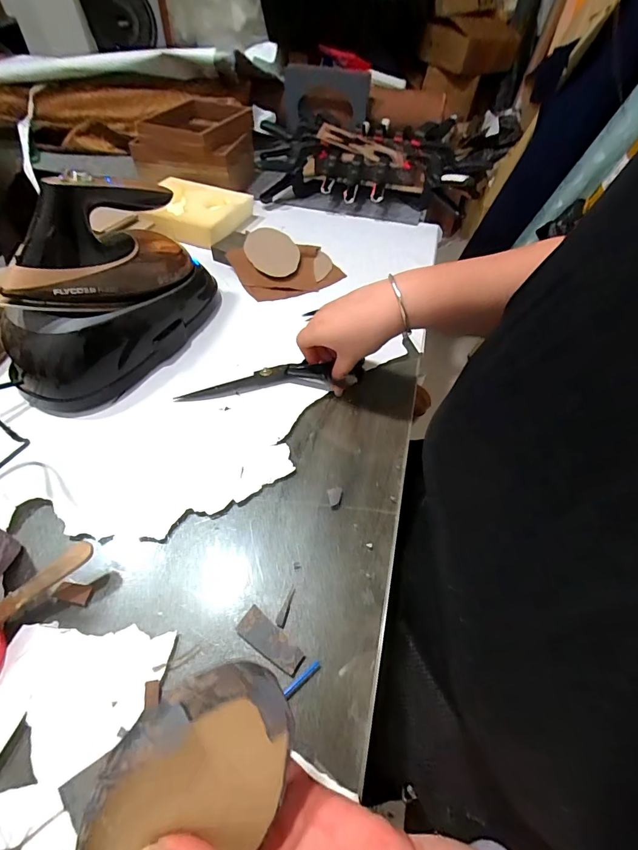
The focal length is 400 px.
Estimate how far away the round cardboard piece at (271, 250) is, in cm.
66.3
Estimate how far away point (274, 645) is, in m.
0.329
